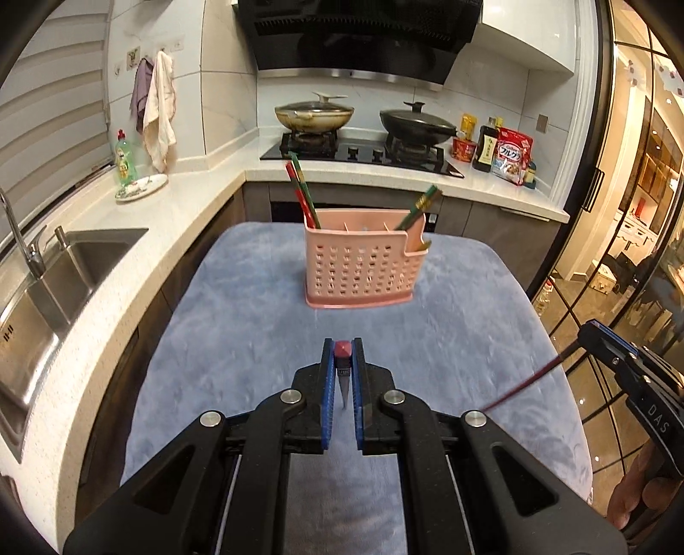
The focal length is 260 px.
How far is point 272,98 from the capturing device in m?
1.082

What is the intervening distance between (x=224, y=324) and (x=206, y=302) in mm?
66

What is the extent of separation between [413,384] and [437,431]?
30.4 cm

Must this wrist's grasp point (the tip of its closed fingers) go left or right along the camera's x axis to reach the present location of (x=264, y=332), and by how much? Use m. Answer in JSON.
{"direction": "left", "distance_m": 0.117}

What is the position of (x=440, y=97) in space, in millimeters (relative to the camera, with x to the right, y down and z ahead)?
(502, -920, 1054)

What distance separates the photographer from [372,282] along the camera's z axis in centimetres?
40.6

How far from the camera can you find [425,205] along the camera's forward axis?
323mm

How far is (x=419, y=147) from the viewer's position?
0.978m

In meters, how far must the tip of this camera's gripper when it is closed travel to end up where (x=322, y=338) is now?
0.257

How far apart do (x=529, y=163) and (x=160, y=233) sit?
56.09 inches

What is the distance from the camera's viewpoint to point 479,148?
0.989m

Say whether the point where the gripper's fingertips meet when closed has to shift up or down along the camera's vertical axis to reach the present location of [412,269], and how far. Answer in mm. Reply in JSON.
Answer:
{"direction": "up", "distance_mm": 47}

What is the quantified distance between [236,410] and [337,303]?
0.230m

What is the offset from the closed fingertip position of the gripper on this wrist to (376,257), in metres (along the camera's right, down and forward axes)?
(0.048, -0.062, 0.241)

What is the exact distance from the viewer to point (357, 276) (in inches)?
15.39

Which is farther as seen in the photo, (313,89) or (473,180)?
(313,89)

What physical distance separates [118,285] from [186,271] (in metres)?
0.183

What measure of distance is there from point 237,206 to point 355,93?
84.3 cm

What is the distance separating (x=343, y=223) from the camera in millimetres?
397

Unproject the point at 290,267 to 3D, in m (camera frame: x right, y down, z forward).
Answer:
(-0.099, -0.017, 0.496)

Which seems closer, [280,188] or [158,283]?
[158,283]

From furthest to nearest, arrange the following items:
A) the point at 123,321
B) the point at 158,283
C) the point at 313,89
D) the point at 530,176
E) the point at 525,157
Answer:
the point at 313,89 > the point at 530,176 > the point at 525,157 > the point at 158,283 > the point at 123,321

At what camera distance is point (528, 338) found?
1.310 feet

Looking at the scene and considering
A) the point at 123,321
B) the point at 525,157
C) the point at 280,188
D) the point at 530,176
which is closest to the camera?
the point at 123,321

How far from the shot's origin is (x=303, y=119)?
32.44 inches

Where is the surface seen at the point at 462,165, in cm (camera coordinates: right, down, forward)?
(56.0, -52.5, 106.3)

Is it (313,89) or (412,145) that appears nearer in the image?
(412,145)
